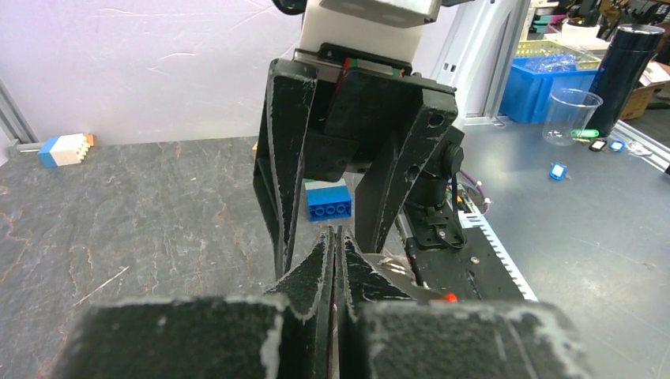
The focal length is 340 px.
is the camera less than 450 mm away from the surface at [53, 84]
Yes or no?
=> No.
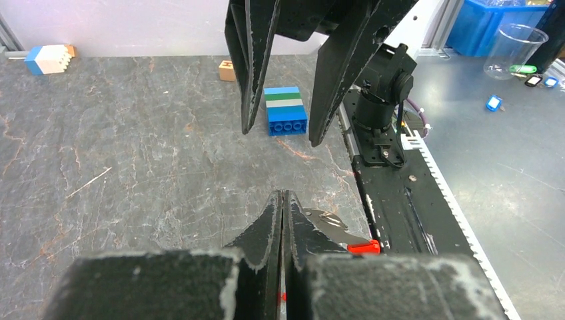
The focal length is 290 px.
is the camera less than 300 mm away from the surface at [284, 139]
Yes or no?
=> No.
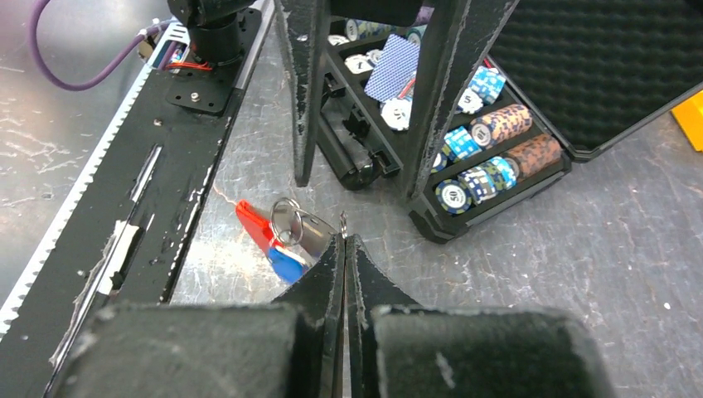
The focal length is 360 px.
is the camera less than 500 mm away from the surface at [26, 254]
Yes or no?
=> Yes.
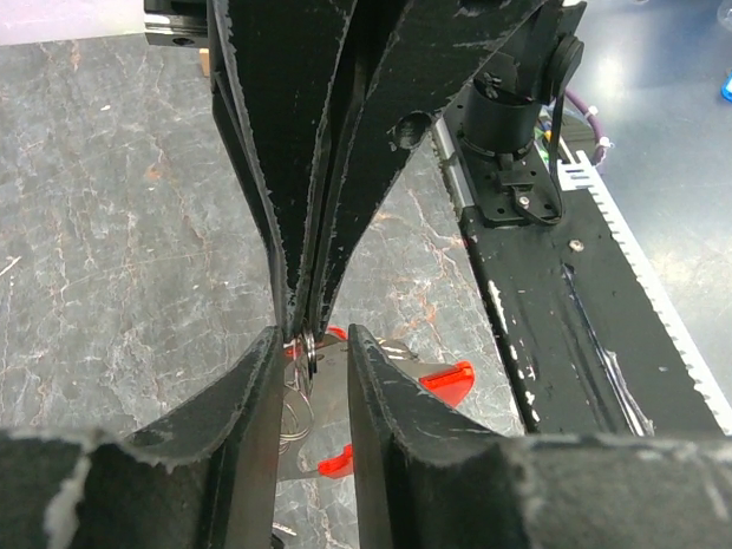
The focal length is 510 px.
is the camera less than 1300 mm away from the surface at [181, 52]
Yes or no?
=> Yes.
